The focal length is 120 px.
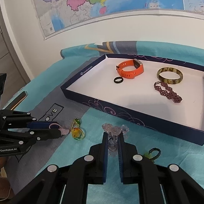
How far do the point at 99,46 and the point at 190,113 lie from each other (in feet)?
1.325

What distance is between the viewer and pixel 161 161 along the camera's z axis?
0.120 metres

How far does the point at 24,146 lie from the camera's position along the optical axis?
0.422ft

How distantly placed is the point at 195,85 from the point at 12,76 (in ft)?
5.119

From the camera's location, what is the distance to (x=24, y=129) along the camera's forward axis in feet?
0.770

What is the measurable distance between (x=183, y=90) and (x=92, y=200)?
24.1 cm

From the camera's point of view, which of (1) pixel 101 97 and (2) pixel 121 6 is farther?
(2) pixel 121 6

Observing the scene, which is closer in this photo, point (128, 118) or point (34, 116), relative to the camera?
point (128, 118)

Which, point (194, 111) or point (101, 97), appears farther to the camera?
point (101, 97)

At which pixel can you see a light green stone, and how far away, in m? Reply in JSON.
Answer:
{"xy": [153, 153], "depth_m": 0.131}

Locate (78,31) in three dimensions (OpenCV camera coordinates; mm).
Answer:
(-114, -326, 470)

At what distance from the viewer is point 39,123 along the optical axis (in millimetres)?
188

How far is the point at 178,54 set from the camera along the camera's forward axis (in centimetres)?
27.6

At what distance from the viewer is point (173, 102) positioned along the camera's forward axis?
7.08 inches

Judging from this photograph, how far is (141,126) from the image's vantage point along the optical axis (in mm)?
167

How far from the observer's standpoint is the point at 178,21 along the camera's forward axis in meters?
0.225

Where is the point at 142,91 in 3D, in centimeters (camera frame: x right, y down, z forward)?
(7.9, -2.1, 22.1)

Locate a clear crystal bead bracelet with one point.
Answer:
(114, 130)

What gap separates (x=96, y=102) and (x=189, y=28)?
0.332 metres
